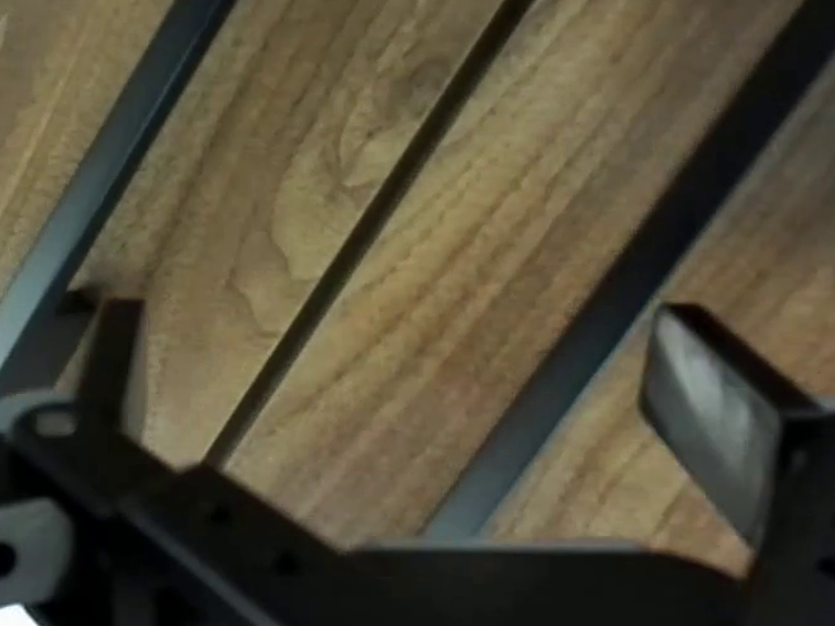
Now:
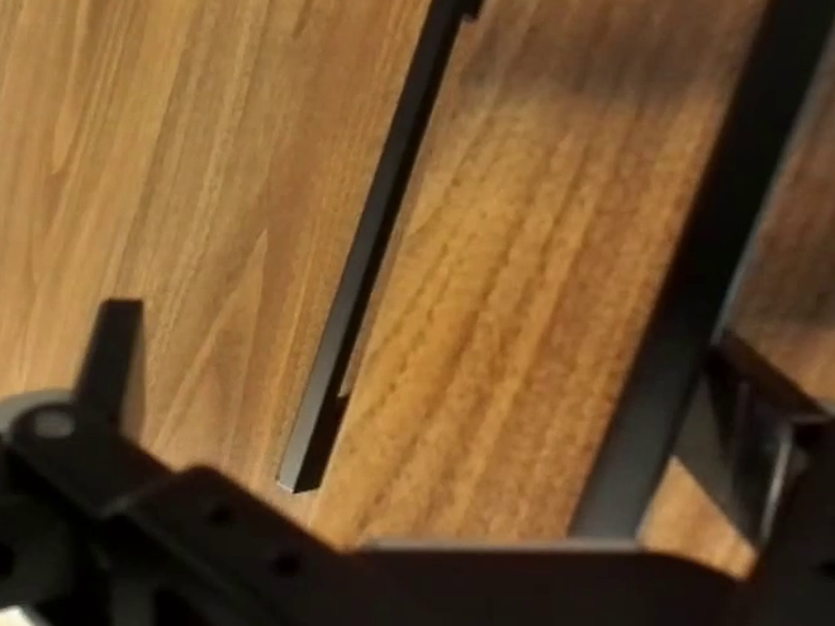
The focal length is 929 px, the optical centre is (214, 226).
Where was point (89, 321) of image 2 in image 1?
out of view
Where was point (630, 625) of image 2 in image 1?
on the gripper
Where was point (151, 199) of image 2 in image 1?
out of view
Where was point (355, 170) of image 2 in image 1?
out of view
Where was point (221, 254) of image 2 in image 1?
out of view
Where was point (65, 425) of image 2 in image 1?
on the gripper
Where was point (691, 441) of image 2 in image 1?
on the gripper
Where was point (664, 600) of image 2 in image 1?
on the gripper
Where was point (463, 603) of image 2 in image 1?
on the gripper
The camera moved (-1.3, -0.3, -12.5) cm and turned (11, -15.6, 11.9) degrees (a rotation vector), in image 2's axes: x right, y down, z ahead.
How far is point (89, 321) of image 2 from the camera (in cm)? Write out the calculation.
Same point in image 1: out of view, so can't triangulate
Depth ≈ 45.7 cm
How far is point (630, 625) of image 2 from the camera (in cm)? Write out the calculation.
Same point in image 1: it moves with the camera, so can't triangulate
Depth ≈ 8.5 cm
